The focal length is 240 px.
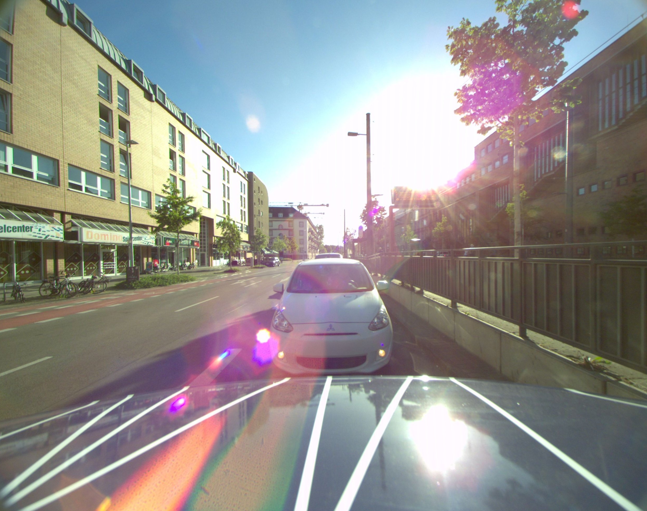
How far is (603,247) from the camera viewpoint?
2288cm

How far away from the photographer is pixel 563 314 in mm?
1964

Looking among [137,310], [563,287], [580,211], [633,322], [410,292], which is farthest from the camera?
[580,211]

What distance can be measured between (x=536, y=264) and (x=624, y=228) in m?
26.9

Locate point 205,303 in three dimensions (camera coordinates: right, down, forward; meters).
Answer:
(-4.48, 1.83, 9.28)

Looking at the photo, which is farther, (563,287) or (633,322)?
(563,287)

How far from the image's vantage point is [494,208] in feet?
133

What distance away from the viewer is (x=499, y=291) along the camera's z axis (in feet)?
8.98

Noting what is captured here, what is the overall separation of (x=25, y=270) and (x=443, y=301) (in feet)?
74.1

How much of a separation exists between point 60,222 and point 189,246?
42.3 ft

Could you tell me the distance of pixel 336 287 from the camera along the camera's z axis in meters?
5.60

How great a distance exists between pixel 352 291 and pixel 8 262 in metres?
20.7

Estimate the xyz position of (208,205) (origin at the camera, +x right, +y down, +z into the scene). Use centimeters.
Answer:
(-1789, -787, 3813)

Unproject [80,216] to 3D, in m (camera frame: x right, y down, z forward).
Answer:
(-17.30, -2.79, 17.60)

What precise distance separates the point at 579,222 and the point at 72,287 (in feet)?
138

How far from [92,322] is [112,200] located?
57.6 feet

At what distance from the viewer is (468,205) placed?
48.2 m

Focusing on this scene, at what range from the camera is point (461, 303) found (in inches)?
140

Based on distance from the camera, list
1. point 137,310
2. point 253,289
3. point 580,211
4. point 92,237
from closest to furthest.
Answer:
point 137,310
point 253,289
point 92,237
point 580,211

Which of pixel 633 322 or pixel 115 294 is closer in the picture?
pixel 633 322

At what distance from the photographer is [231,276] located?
73.5ft

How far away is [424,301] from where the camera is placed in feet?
16.7
